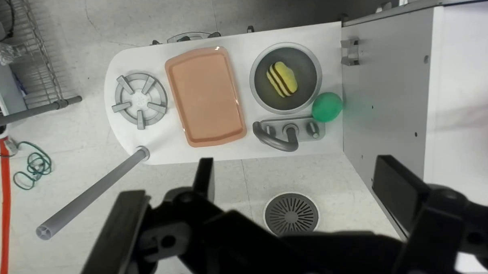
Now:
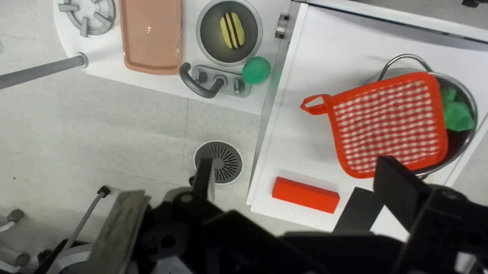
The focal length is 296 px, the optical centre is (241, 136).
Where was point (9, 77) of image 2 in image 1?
[89, 192]
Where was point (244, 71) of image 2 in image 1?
[314, 111]
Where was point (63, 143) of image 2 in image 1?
hidden
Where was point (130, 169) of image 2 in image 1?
hidden
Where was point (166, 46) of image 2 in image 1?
[225, 113]
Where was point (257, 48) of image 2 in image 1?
[319, 84]
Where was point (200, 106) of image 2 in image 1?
[256, 163]
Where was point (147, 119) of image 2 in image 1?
hidden
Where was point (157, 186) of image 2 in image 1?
hidden
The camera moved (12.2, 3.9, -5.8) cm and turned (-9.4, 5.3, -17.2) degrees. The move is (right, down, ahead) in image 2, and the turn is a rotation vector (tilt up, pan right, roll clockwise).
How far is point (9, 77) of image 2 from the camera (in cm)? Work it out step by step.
Same point in image 1: (89, 192)
Lens distortion: small
Corrected for the turn = (89, 192) rotated by (9.4, -5.3, 17.2) degrees = (51, 91)
Parallax in x = 51 - 9 = 42 px
Pixels from centre = 51 - 241 = -190 px
Depth = (focal length * move right - pixels from centre * move ahead) / parallax = (296 * 12.2 - (-190) * (-5.8)) / 42 = (3611.2 - 1102) / 42 = 2509.2 / 42 = 59.7 cm
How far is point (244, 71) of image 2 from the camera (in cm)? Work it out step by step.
Same point in image 1: (314, 111)
Lens distortion: small
Corrected for the turn = (314, 111) rotated by (9.4, -5.3, 17.2) degrees = (298, 82)
Parallax in x = 298 - 244 = 54 px
Pixels from centre = 298 - 241 = 57 px
Depth = (focal length * move right - pixels from centre * move ahead) / parallax = (296 * 12.2 - 57 * (-5.8)) / 54 = (3611.2 - (-330.6)) / 54 = 3941.8 / 54 = 73.0 cm
